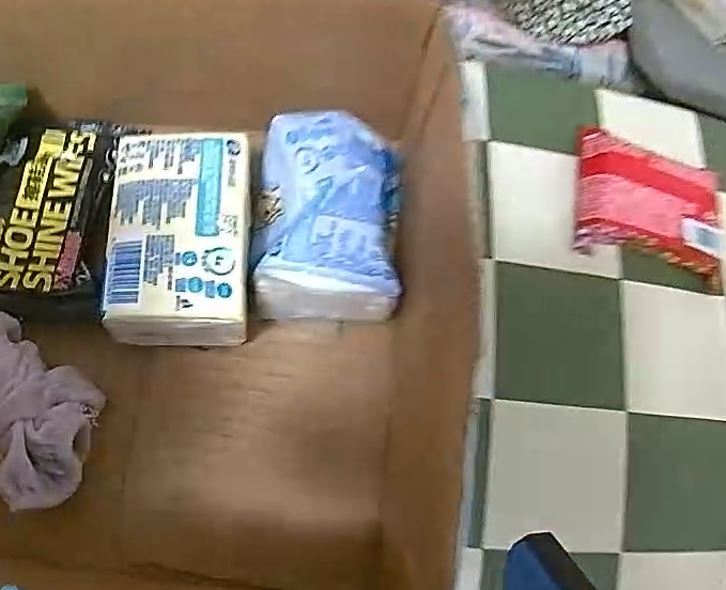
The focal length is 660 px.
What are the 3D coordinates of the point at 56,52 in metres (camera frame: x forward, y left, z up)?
(0.281, 0.144, 0.122)

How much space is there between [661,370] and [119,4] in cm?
32.6

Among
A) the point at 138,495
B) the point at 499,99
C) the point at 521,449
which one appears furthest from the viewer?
the point at 499,99

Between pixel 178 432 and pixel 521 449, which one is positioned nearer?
pixel 178 432

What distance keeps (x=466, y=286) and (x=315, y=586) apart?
5.83 inches

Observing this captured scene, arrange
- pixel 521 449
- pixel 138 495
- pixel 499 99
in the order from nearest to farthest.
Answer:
pixel 138 495
pixel 521 449
pixel 499 99

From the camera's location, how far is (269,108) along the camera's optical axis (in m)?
0.326

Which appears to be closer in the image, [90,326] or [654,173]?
[90,326]

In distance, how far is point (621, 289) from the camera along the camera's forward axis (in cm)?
34.9

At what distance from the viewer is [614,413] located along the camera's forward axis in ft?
1.065

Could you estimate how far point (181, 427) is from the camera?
28.5cm

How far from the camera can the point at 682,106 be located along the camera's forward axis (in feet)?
2.740

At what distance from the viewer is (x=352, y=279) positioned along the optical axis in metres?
0.277

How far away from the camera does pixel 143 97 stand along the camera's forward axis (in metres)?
0.317

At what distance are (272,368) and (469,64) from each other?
224 millimetres

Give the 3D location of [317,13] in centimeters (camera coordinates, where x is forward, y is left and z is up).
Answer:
(26.8, 1.6, 12.2)

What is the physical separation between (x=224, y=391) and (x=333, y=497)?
0.227 feet

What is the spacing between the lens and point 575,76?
0.896 meters

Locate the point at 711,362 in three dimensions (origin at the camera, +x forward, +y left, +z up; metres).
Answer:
(0.343, -0.204, -0.034)

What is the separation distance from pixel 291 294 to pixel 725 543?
27.4 cm

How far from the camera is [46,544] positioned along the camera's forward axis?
0.841ft

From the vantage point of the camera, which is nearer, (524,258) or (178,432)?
(178,432)

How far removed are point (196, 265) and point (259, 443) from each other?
85 mm
